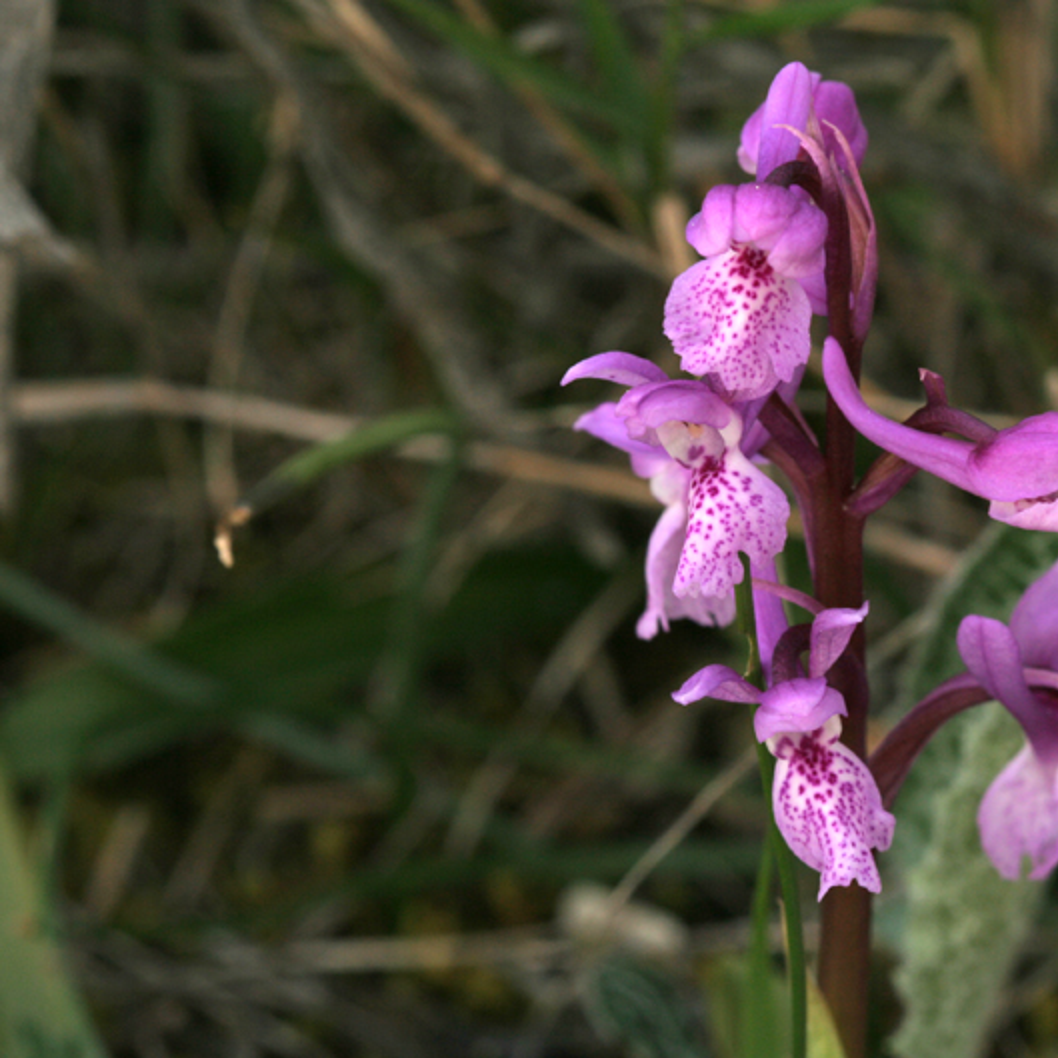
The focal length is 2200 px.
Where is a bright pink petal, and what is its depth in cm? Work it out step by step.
Pixel: (831, 811)
Endpoints: (797, 737), (871, 891)
Size in pixels = √((871 - 797)² + (891 - 737)²) = 171 px
Actual size ≈ 1.2 cm
Distance = focal length · actual size / size in pixels = 2200 · 1.2 / 171 = 15.4 cm
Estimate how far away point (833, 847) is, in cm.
15.2
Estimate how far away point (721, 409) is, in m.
0.153
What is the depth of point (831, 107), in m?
0.162
